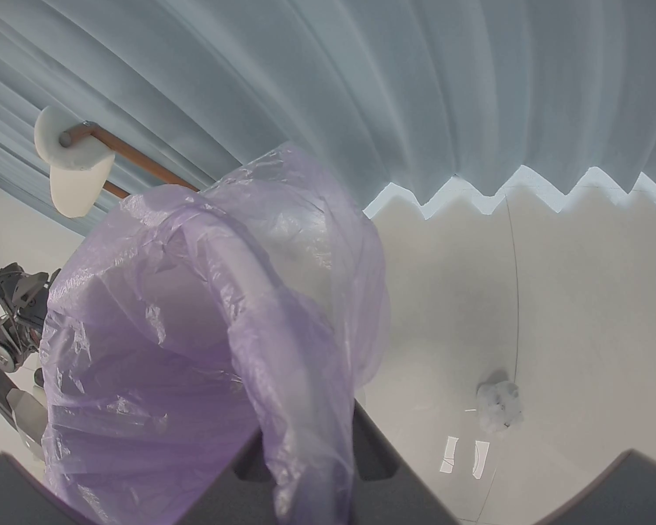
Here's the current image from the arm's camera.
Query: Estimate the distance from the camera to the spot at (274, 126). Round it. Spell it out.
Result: fifty-four centimetres
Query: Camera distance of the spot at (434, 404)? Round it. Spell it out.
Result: forty centimetres
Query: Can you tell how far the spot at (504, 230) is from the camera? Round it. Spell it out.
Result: forty-seven centimetres
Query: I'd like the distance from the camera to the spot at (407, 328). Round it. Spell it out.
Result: fifty centimetres
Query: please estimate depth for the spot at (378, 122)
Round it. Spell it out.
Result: forty-five centimetres
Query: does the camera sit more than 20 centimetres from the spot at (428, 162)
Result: yes
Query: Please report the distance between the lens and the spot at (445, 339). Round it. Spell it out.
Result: forty-five centimetres
